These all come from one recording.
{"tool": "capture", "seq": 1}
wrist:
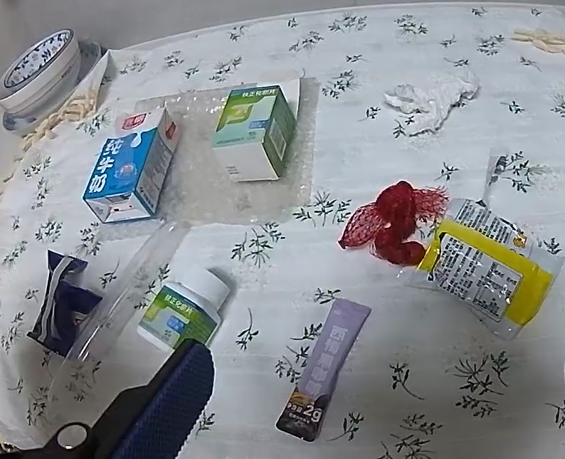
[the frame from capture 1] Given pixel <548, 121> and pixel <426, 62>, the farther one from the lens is pixel <426, 62>.
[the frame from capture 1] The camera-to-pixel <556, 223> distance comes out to twenty-nine centimetres.
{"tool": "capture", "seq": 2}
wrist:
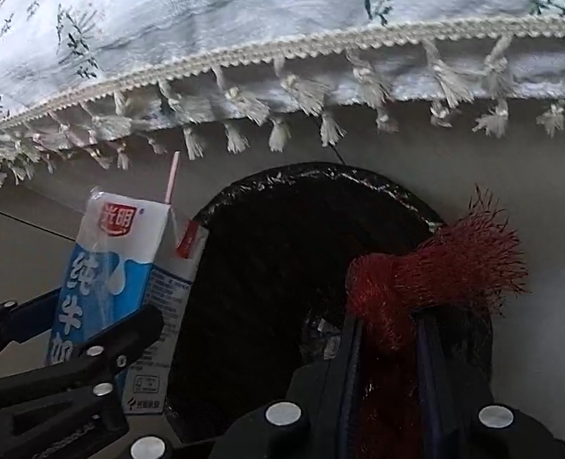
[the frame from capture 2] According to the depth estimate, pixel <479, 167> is thirty-two centimetres from the camera.
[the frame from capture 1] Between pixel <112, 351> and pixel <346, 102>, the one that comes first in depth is pixel <112, 351>.
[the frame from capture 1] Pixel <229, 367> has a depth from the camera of thirty-one centimetres.
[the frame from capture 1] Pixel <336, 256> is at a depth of thirty-three centimetres.
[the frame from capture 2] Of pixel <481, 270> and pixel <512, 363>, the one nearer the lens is pixel <481, 270>.
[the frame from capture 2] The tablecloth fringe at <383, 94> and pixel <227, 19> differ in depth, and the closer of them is pixel <227, 19>.
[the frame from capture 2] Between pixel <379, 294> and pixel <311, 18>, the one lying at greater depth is pixel <311, 18>.
